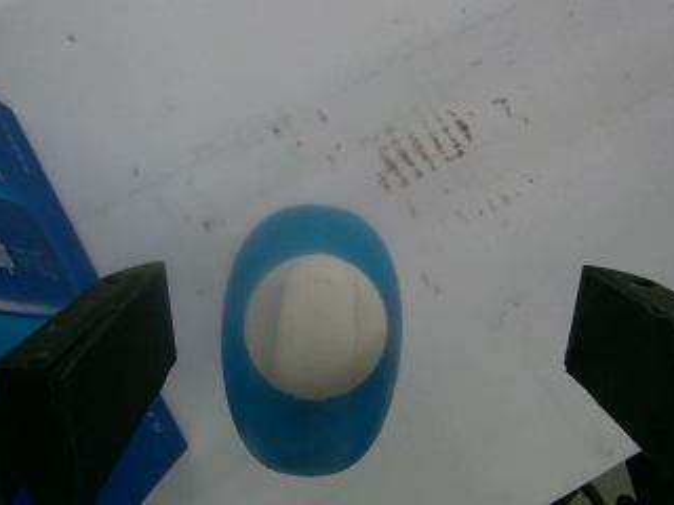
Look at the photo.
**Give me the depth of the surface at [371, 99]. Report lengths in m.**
Close to 0.307m.

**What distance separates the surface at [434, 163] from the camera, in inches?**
The surface at [434, 163] sits about 12.1in away.

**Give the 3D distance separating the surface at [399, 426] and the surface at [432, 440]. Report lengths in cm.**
Just about 2.3cm.

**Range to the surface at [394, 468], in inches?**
Estimated at 11.3in.

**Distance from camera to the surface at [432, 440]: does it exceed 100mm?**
Yes

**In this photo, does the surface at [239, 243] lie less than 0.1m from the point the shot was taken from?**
No

